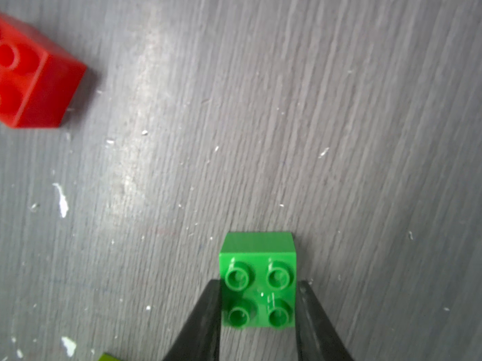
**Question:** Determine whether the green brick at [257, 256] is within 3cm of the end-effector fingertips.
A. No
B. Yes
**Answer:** B

